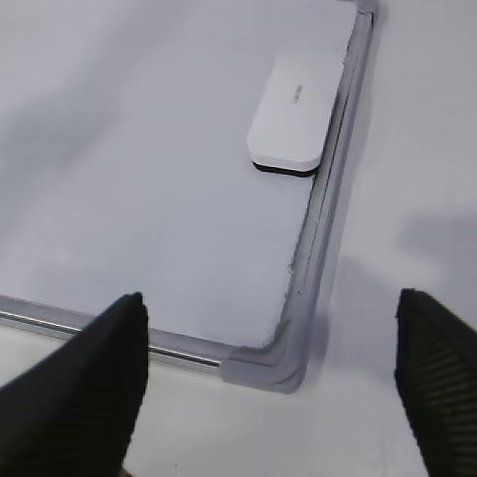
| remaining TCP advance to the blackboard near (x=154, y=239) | 0.232 meters |
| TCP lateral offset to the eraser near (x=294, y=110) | 0.026 meters right |
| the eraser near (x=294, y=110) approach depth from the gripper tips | 0.302 meters |
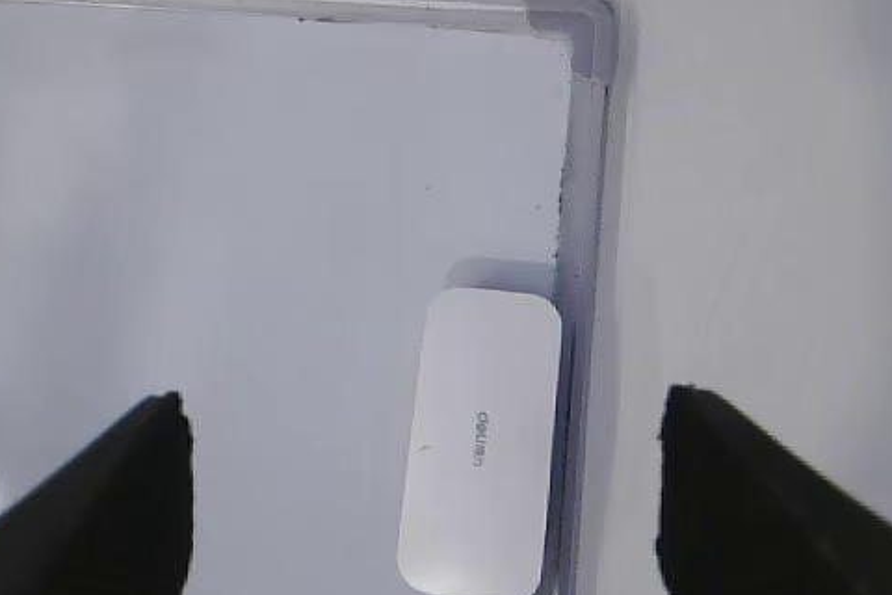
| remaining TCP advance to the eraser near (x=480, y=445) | 0.223 meters |
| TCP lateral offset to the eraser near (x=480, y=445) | 0.029 meters right |
